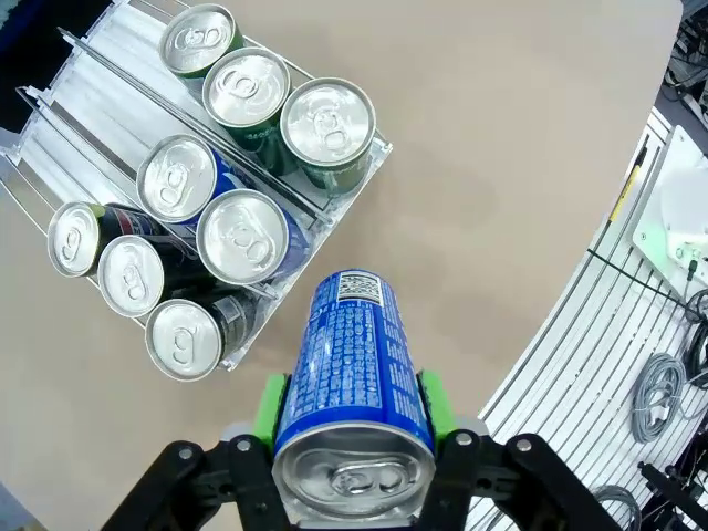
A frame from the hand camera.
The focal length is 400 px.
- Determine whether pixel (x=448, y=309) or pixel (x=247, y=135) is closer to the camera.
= pixel (x=247, y=135)
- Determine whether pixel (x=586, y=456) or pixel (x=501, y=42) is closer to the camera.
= pixel (x=501, y=42)
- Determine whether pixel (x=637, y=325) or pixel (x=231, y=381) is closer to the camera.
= pixel (x=231, y=381)
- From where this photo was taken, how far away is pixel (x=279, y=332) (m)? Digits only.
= 0.355
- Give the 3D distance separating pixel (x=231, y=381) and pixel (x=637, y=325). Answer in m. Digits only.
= 0.576
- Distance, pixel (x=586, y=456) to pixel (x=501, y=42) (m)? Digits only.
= 0.600
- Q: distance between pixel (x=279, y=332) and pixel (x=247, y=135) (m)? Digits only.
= 0.191
